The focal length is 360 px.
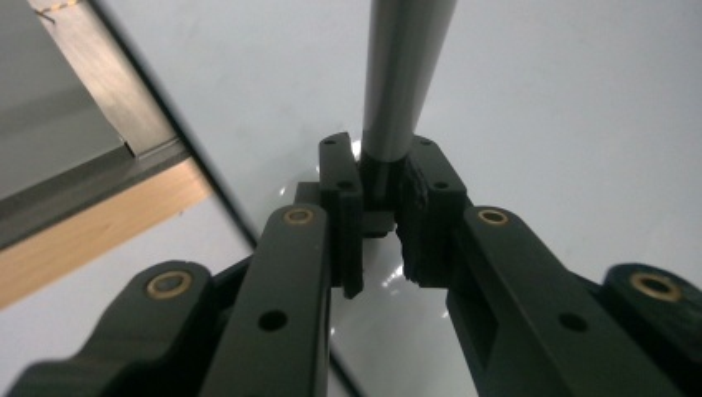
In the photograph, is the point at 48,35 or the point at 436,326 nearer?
the point at 436,326

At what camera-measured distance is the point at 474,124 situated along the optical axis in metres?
0.146

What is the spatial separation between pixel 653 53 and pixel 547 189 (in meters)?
0.124

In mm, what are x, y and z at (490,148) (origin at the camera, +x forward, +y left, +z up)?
(146, -57, 21)

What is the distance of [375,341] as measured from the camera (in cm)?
11.7

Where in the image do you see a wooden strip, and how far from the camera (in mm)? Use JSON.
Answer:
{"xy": [91, 224], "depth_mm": 322}

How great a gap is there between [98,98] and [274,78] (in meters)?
1.969

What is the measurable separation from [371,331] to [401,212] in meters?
0.040

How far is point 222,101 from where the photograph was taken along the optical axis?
0.112 meters

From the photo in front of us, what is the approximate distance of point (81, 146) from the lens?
1.203 metres

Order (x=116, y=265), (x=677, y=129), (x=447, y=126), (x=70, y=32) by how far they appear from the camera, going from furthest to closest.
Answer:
(x=70, y=32), (x=116, y=265), (x=677, y=129), (x=447, y=126)

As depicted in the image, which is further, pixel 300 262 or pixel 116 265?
pixel 116 265

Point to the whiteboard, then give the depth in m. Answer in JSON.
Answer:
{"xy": [562, 106], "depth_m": 0.165}

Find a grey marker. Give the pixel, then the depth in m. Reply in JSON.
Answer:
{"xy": [406, 75], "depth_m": 0.072}

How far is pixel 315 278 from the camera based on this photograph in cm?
6.3

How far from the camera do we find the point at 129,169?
129.6 cm

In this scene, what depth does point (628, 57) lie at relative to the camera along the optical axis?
0.190 metres

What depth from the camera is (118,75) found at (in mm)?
1824

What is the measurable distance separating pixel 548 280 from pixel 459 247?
0.076 feet

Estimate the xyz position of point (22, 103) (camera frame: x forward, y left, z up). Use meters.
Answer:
(1.050, 0.967, 0.281)
